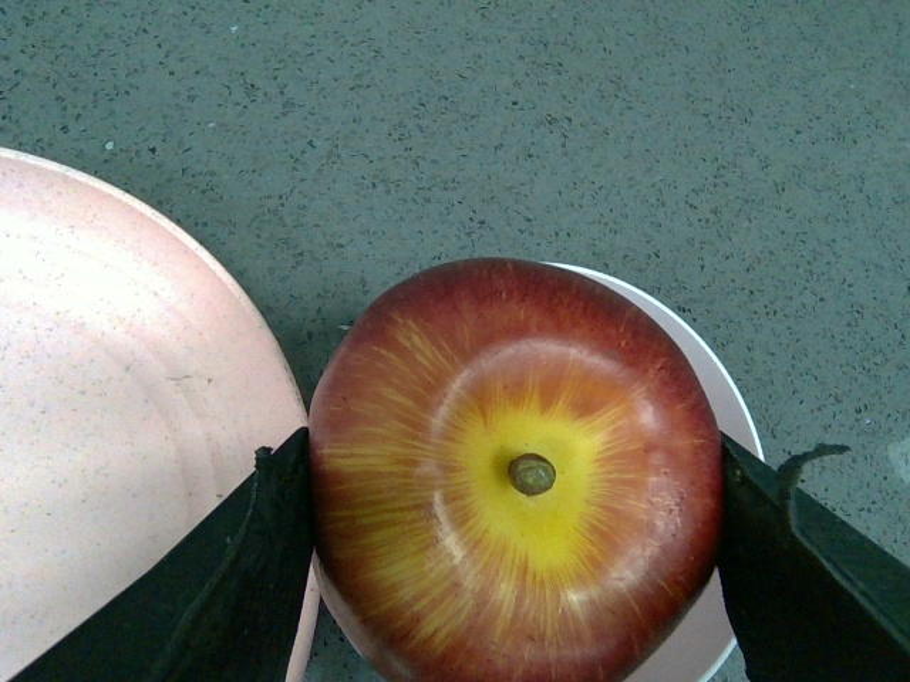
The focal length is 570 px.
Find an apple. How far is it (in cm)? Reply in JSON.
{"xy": [516, 436], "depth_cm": 8.4}
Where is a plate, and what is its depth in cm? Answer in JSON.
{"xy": [147, 380], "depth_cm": 16.9}
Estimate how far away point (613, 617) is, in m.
0.08
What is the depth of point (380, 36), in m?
0.24
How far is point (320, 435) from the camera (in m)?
0.09
